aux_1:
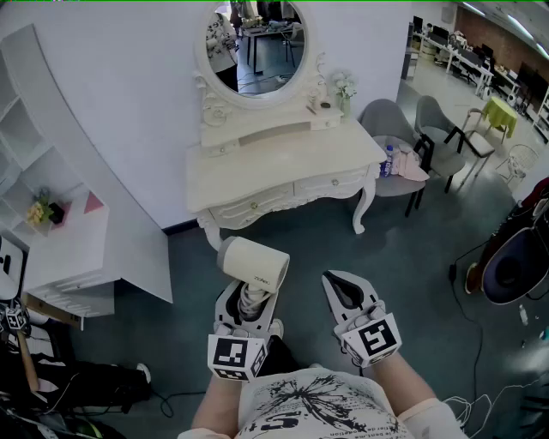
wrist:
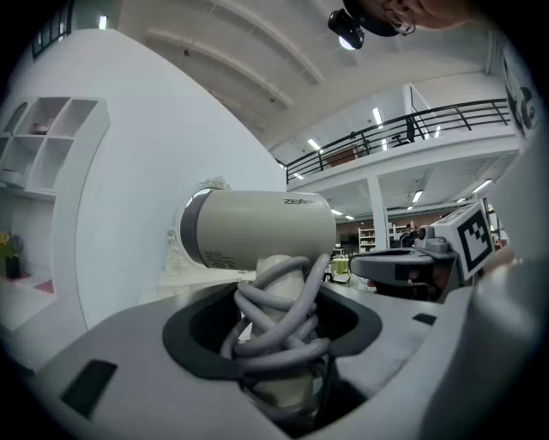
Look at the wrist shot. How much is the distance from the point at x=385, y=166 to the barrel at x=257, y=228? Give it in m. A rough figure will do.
3.3
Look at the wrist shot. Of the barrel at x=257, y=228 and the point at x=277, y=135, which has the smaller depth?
barrel at x=257, y=228
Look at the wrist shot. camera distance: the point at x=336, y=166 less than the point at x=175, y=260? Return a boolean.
false
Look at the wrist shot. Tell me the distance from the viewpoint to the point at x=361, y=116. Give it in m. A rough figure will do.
3.6
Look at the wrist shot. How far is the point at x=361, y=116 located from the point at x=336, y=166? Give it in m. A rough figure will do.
3.1
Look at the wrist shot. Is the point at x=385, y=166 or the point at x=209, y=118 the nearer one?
point at x=209, y=118
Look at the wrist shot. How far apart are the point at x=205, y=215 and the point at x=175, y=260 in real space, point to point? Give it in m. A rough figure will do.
0.9
